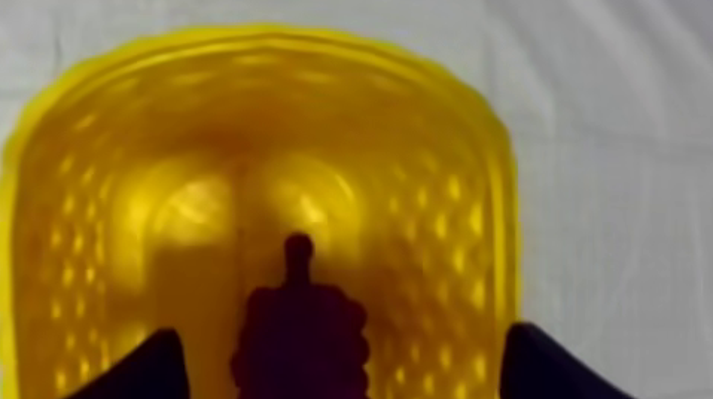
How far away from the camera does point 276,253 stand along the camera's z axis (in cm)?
27.8

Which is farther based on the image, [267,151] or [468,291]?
[267,151]

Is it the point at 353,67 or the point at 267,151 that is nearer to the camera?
the point at 353,67

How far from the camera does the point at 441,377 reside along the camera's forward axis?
0.25 meters

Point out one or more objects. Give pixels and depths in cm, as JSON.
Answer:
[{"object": "yellow basket", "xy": [88, 189], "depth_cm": 21.9}]

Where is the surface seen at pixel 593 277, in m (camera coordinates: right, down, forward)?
(0.140, 0.046, 0.320)

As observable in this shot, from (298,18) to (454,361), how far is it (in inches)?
7.35

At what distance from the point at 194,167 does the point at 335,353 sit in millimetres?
110

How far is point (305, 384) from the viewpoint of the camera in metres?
0.24

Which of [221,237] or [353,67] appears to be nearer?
[353,67]

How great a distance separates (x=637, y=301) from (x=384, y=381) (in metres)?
0.17

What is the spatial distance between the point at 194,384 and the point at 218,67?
0.15 meters

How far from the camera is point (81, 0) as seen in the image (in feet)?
0.88

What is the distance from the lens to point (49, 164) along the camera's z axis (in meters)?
0.18

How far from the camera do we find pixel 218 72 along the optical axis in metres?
0.20

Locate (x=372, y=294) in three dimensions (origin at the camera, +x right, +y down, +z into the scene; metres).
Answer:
(0.008, 0.047, 0.284)

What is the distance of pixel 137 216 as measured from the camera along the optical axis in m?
0.26

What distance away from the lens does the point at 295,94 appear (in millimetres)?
230
